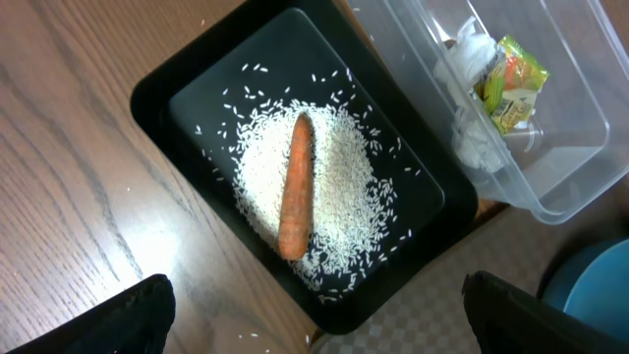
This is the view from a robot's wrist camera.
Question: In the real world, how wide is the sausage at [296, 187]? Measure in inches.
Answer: 1.0 inches, roughly.

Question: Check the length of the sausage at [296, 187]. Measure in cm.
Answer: 13.6 centimeters or so.

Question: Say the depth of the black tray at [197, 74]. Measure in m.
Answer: 0.285 meters, roughly.

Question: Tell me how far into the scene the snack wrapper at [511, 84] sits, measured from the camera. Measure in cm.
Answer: Somewhere near 27.5 centimeters.

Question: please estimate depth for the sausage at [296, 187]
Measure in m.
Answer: Estimated at 0.282 meters.

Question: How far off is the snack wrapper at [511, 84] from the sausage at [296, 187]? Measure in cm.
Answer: ~20.8 centimeters

